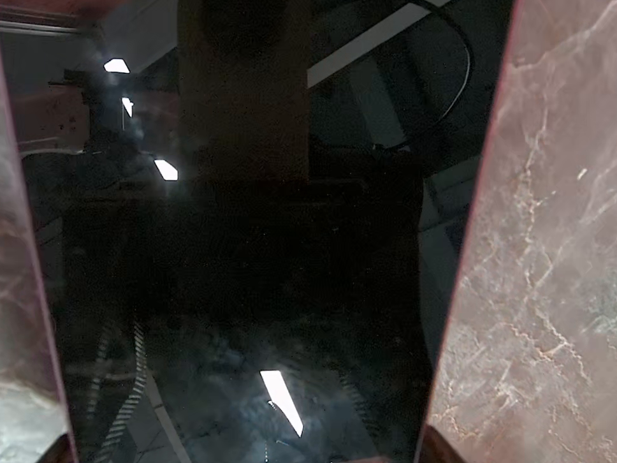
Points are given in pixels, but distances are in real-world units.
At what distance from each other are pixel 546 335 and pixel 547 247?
0.051 m

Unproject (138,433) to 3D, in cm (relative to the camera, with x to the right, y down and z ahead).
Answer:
(-3.4, 3.7, 8.3)

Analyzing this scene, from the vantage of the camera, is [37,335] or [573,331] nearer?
[37,335]

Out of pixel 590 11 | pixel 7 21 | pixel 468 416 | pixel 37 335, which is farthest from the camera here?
pixel 468 416

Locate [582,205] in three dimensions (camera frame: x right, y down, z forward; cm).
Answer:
(8.8, -0.9, 15.6)

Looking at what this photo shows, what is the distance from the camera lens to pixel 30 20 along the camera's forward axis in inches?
2.22

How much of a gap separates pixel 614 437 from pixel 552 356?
163 mm

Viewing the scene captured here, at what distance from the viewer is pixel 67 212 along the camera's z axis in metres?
0.068

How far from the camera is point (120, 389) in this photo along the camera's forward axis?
79mm

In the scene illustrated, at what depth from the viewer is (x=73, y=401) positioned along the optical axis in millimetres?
78

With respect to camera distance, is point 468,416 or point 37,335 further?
point 468,416

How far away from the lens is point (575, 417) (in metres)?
0.265

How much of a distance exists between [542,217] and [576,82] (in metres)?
0.042

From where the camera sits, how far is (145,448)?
84 mm

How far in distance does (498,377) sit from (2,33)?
201mm

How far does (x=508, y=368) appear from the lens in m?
0.195

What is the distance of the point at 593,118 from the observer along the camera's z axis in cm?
13.5

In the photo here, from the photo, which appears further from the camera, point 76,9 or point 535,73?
point 535,73

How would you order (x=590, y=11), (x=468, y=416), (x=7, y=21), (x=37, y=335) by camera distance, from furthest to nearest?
(x=468, y=416), (x=590, y=11), (x=37, y=335), (x=7, y=21)

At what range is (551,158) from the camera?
0.446 ft

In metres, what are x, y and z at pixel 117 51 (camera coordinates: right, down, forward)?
(-0.030, -0.027, 0.063)

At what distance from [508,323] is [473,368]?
0.070ft
